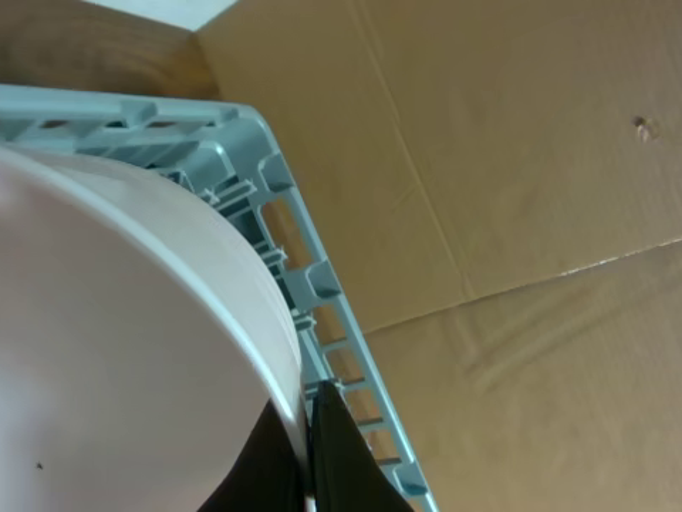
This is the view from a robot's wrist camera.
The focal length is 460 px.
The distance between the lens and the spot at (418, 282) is 53.7 cm.
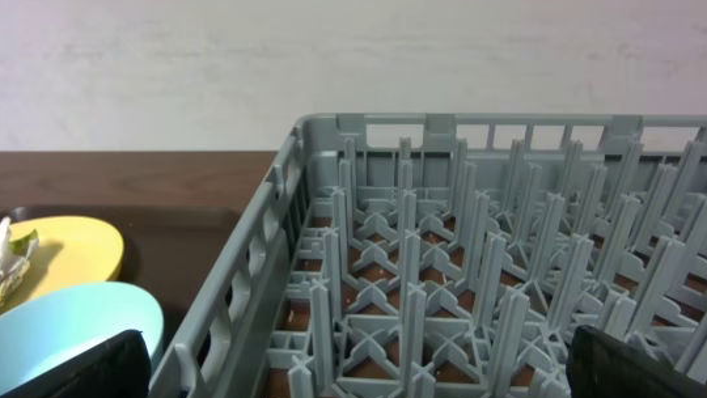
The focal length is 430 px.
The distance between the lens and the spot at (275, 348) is 28.7 cm.
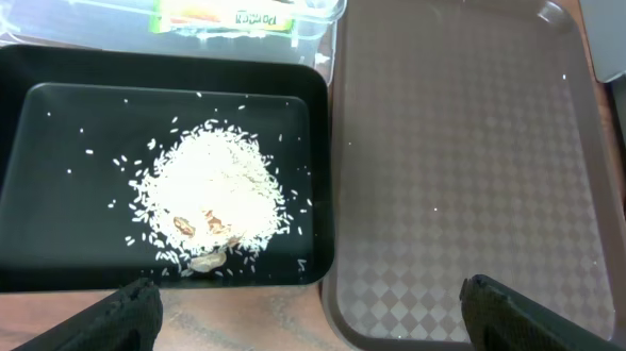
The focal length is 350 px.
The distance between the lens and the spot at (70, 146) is 28.5 cm.
